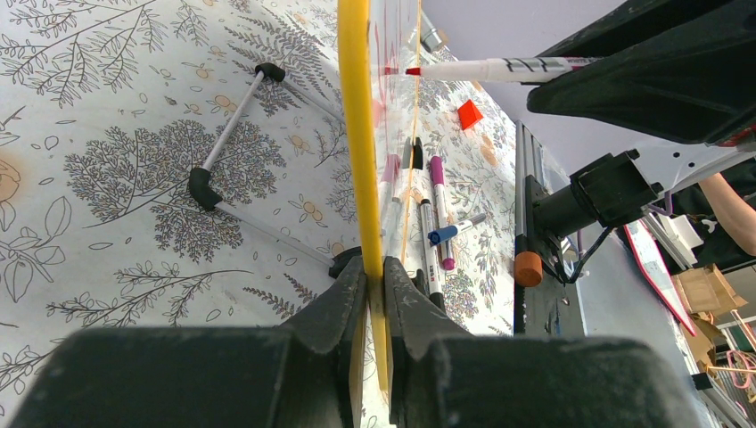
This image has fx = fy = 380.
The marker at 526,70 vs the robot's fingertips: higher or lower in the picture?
Higher.

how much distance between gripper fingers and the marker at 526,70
About 11 cm.

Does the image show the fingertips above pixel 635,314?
Yes.

